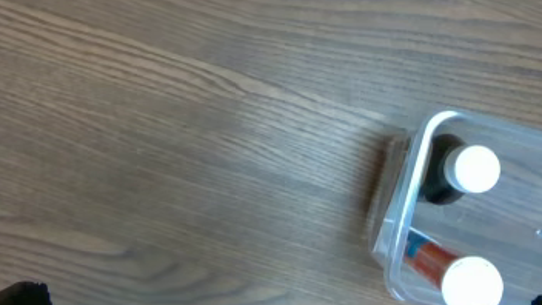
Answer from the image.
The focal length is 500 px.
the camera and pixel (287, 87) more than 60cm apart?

nope

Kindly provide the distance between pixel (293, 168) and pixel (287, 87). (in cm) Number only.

6.8

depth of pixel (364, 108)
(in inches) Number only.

16.5

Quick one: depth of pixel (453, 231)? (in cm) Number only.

42.1

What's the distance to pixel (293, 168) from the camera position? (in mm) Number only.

414

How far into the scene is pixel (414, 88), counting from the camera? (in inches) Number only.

16.6

